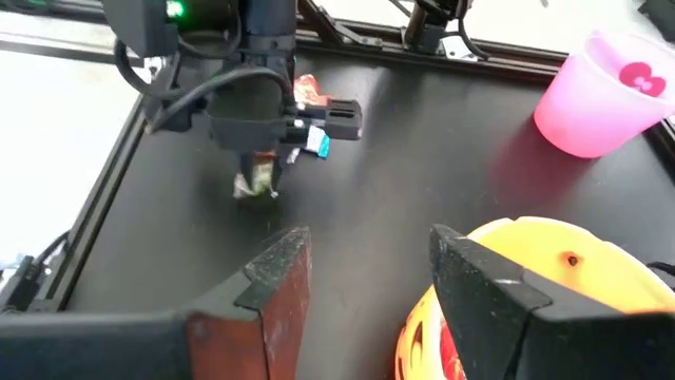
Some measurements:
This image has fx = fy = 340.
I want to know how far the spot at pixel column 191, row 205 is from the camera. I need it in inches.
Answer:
13.7 inches
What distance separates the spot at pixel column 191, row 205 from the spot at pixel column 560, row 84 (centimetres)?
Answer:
47.4 centimetres
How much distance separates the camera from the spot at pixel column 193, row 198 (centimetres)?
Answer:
35.3 centimetres
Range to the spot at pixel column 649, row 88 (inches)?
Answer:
17.7 inches
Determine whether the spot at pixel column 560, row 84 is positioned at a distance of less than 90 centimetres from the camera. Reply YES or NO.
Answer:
YES
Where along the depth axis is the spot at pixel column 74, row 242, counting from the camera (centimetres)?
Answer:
31.4 centimetres
